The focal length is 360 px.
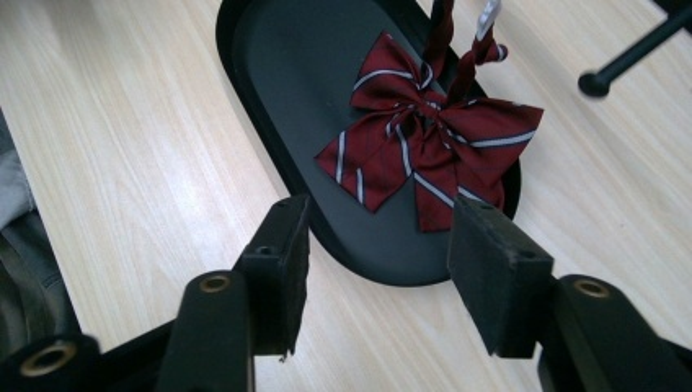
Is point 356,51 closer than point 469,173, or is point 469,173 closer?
point 469,173

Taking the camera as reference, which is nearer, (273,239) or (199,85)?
(273,239)

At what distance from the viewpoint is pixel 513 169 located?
9.67 inches

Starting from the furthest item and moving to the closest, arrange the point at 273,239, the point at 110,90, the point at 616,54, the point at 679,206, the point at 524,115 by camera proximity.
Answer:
the point at 110,90 > the point at 616,54 > the point at 679,206 > the point at 524,115 > the point at 273,239

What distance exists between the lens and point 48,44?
1.102ft

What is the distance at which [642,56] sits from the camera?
0.092 meters

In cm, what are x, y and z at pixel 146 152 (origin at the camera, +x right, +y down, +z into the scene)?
(-16.9, -3.7, 30.0)

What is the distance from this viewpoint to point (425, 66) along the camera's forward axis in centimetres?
27.7

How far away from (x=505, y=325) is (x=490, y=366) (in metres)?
0.204

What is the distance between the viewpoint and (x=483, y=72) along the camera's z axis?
0.287 metres

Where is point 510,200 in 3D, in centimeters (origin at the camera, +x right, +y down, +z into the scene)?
(11.4, 0.3, 24.6)

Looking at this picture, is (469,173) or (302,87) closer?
(469,173)

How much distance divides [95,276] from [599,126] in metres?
0.410

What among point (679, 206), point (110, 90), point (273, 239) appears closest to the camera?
point (273, 239)

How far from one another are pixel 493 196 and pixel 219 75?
24.6cm

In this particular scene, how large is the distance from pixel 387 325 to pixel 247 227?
12.8 centimetres

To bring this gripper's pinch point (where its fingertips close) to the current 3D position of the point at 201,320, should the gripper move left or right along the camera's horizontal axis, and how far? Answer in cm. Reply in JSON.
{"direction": "left", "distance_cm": 3.3}

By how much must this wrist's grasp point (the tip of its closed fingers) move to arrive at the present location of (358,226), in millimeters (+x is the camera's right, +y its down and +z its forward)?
(1, 16, 155)

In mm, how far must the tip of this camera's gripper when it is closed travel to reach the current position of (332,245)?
157

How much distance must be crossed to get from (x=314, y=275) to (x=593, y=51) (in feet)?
0.930

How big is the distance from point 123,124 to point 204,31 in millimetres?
110

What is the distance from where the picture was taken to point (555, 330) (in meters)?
0.066

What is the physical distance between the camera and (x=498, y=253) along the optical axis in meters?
0.074

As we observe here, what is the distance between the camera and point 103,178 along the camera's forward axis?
29.8cm

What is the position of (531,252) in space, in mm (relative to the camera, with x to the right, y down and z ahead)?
(37, 11, 70)

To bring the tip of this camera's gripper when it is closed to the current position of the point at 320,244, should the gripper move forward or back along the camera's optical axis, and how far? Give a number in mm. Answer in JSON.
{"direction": "forward", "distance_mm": 150}

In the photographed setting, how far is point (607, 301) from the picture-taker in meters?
0.062
